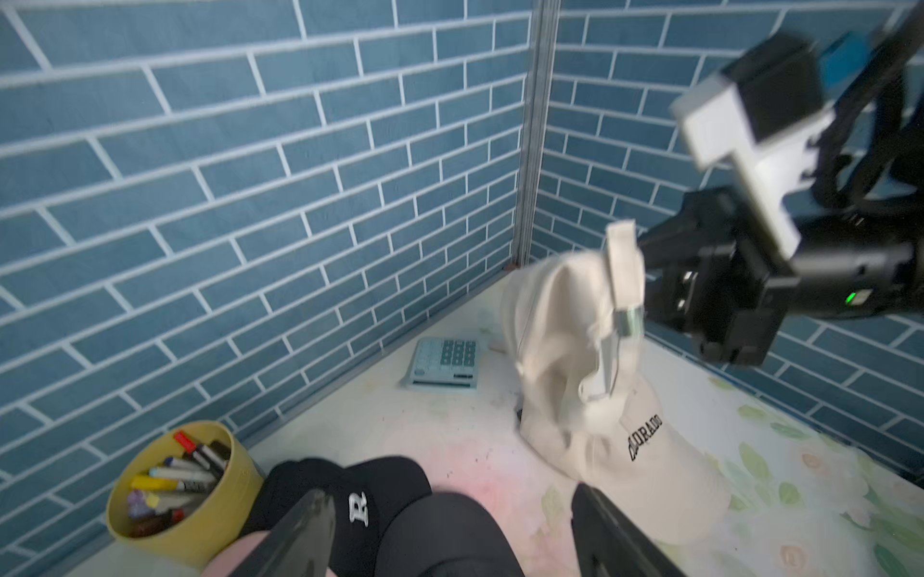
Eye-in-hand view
end effector lateral offset to the buckle at (632, 319): 5 inches to the right
the buckle at (632, 319) z distance from camera: 8 inches
